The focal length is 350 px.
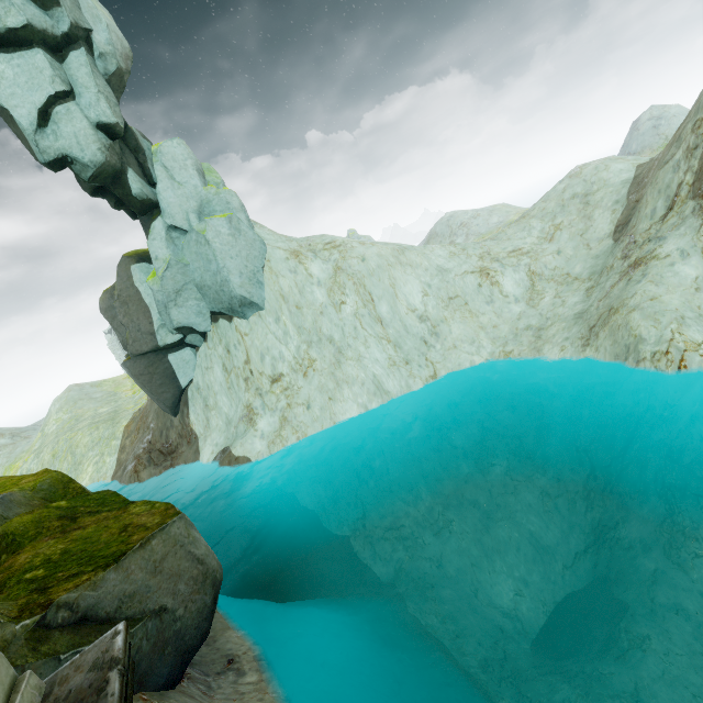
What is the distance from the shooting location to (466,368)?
2036 cm

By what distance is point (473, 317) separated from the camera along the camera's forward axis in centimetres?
2144

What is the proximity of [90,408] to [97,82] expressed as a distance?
37.1 meters

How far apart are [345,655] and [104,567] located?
7.39 metres

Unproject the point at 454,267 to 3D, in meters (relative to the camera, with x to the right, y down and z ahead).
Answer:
(6.65, -5.44, 22.77)

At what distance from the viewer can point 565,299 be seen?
18797 millimetres

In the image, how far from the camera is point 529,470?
1691 centimetres

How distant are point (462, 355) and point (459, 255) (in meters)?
7.11

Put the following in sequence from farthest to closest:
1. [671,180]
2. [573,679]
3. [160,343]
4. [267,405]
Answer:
[160,343] → [267,405] → [671,180] → [573,679]

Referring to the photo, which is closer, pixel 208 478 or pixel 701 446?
pixel 701 446

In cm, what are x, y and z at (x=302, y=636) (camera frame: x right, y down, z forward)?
(-143, 836, 1031)

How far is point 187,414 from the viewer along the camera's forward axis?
2586 cm

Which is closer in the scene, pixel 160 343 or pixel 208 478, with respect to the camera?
pixel 208 478

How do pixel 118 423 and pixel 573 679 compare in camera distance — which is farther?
pixel 118 423

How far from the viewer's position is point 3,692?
3402mm

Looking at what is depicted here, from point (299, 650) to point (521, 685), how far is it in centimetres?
722

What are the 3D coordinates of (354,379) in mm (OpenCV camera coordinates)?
(164, 1668, 20938)

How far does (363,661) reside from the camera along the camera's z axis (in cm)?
1016

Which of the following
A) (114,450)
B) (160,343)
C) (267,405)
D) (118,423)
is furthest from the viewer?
(118,423)

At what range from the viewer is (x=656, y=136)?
36.8 metres

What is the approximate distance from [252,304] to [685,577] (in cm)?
2295

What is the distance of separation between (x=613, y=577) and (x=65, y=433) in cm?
4695

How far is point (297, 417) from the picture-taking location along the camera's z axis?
21172 mm
